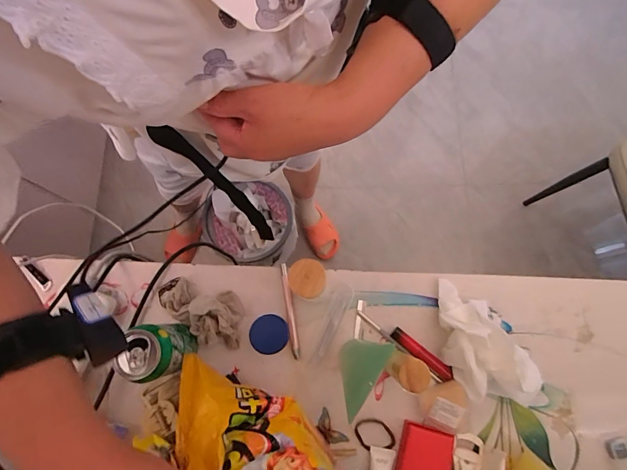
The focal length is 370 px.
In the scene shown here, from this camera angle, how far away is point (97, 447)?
0.273m

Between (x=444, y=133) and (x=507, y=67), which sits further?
(x=507, y=67)

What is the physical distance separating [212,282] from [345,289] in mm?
194

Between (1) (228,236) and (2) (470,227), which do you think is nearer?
(1) (228,236)

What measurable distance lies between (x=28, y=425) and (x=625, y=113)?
73.77 inches

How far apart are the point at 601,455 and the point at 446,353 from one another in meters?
0.237

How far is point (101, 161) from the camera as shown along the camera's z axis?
1.388m

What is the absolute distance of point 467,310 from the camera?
0.493 meters

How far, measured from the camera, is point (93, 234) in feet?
4.386

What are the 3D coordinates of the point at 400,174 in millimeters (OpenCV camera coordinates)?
(335, -229, 1386)

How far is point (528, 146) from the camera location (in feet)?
4.449

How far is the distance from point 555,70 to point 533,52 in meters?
0.129

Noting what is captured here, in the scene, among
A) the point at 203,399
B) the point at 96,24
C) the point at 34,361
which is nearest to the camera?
the point at 96,24

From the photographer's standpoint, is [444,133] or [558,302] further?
[444,133]

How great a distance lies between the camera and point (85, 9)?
0.192m

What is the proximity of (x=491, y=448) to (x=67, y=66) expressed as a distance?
22.99 inches

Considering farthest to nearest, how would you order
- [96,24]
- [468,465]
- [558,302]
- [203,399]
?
[558,302] → [468,465] → [203,399] → [96,24]

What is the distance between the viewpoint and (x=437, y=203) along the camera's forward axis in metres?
1.339

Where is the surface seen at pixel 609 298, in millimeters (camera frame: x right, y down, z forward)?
(428, 92, 511)

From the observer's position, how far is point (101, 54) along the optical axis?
207mm

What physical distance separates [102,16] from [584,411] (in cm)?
65.4

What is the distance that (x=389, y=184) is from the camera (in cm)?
136.8

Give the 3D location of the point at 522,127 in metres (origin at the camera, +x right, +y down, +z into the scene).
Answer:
(0.818, -0.420, 1.403)
